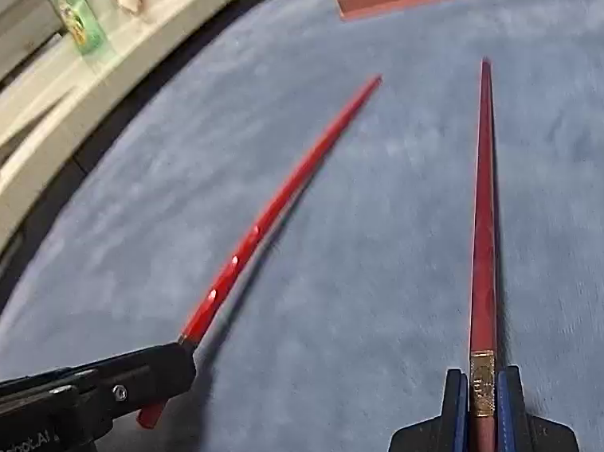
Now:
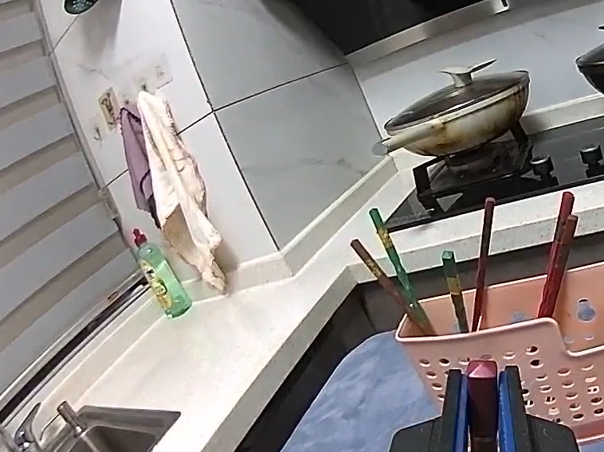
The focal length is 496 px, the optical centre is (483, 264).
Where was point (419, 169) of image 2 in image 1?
out of view
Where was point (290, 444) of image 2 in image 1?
[179, 76]
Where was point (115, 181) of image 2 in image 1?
out of view
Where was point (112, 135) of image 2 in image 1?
out of view
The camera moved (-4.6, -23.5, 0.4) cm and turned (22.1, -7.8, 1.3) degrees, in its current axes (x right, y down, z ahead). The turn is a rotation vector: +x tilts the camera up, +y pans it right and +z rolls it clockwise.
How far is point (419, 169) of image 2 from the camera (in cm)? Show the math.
In image 1: out of view, so can't triangulate
Depth by eye ~ 101.1 cm
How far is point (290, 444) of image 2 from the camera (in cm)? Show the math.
In image 1: (179, 76)
Lens distortion: too large to triangulate
Depth by eye ~ 54.7 cm
